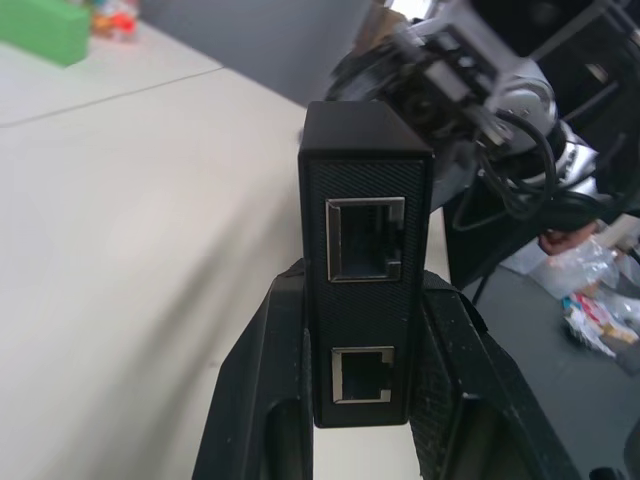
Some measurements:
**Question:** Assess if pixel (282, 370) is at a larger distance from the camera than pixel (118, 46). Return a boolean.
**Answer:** False

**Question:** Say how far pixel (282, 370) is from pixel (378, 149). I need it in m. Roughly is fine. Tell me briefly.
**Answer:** About 0.04 metres apart.

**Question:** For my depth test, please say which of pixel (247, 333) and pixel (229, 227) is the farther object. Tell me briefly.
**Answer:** Pixel (229, 227).

